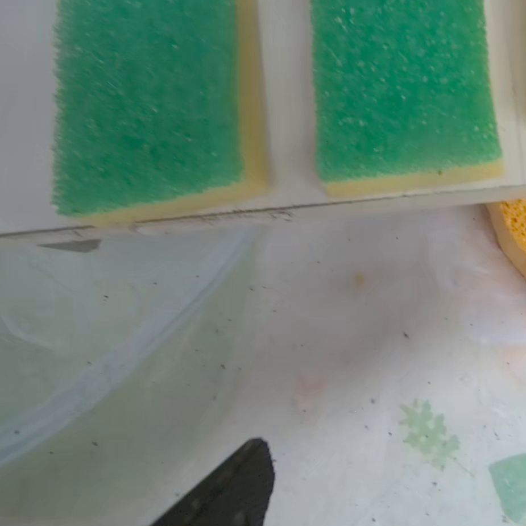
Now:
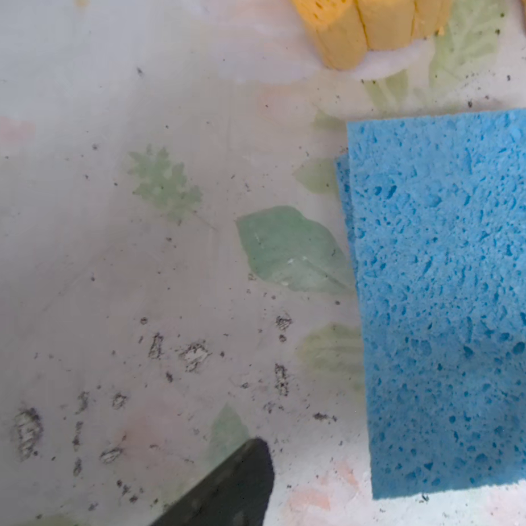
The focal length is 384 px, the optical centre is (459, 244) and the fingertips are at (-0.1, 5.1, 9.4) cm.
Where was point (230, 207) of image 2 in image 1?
[483, 454]
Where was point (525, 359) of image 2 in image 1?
out of view
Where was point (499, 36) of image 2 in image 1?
out of view
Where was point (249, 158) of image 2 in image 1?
[497, 410]
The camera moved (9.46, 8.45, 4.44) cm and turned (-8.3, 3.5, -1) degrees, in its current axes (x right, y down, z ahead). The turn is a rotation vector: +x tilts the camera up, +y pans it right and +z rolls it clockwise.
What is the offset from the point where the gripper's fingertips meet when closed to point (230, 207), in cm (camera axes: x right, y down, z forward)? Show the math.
Same point in image 1: (483, 454)
Lens distortion: small
Without the rotation = (483, 454) rotated by (8.3, -3.5, 1) degrees = (456, 386)
Shift in x = 456 - 230 = 226 px
Pixels from centre = 456 - 459 = -3 px
Depth = (focal length × move right - pixels from centre × move ahead) / shift = (384 × 9.46 - (-3) × 4.44) / 226 = (3632.64 - (-13.32)) / 226 = 3645.96 / 226 = 16.1 cm
Right of the camera ≈ -9.6 cm
Down from the camera ≈ -1.4 cm
Offset = (right, down, depth) - fingertips = (-9.6, -1.4, 16.1) - (-0.1, 5.1, 9.4) = (-9.5, -6.5, 6.7) cm
Is that point where the fingertips would close? no
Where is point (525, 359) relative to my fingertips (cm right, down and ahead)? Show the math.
Same point in image 1: out of view, so can't triangulate
Estimated depth ≈ 12.9 cm
Right of the camera ≈ 2.2 cm
Down from the camera ≈ 3.6 cm
Offset = (right, down, depth) - fingertips = (2.2, 3.6, 12.9) - (-0.1, 5.1, 9.4) = (2.3, -1.5, 3.5) cm
Is that point where the fingertips would close? no
